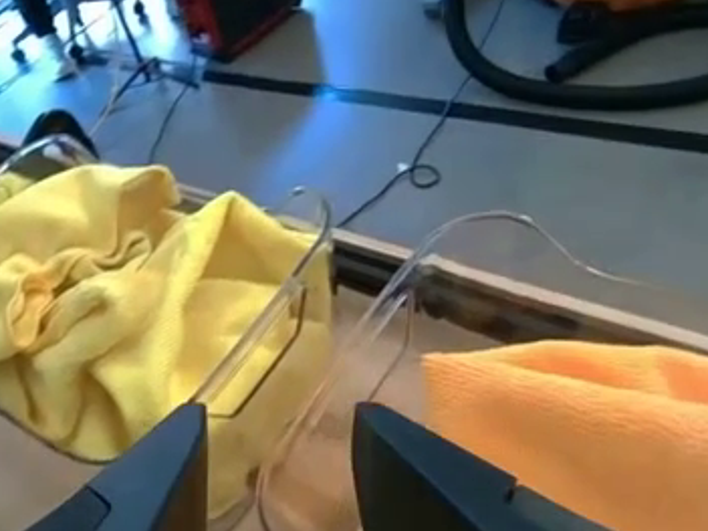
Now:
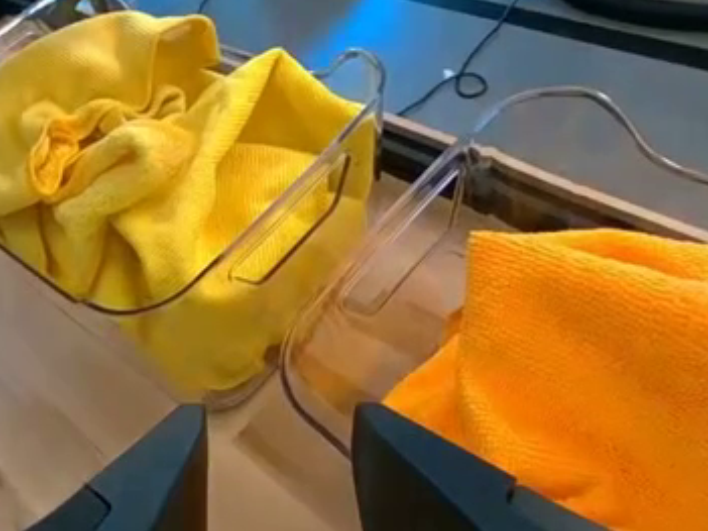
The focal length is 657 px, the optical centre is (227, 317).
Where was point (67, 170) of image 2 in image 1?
[43, 320]
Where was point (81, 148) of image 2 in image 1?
[55, 297]
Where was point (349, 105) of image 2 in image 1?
[302, 239]
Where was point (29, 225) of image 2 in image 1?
[10, 374]
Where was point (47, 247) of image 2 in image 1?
[28, 395]
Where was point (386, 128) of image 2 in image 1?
[341, 247]
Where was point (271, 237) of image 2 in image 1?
[242, 369]
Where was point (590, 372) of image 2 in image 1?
[546, 484]
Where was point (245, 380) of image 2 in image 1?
[229, 508]
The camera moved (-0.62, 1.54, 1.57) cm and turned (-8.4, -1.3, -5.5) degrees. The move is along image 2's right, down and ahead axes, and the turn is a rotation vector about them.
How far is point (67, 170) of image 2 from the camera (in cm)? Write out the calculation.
In image 1: (43, 320)
Lens distortion: small
With the camera's turn undone = (43, 320) rotated by (8.4, 1.3, 5.5) degrees = (62, 206)
Parallax in y = 206 - 170 = 36 px
Pixels from centre = 206 - 317 = -111 px
Depth = (focal length · move down - pixels from centre · move ahead) / parallax = (657 · 1.54 - (-111) · 1.57) / 36 = (1011.78 - (-174.27)) / 36 = 1186.05 / 36 = 32.9 cm
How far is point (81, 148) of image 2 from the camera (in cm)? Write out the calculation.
In image 1: (55, 297)
Lens distortion: small
With the camera's turn undone = (55, 297) rotated by (8.4, 1.3, 5.5) degrees = (75, 184)
Parallax in y = 184 - 148 = 36 px
Pixels from centre = 184 - 317 = -133 px
Depth = (focal length · move down - pixels from centre · move ahead) / parallax = (657 · 1.54 - (-133) · 1.57) / 36 = (1011.78 - (-208.81)) / 36 = 1220.59 / 36 = 33.9 cm
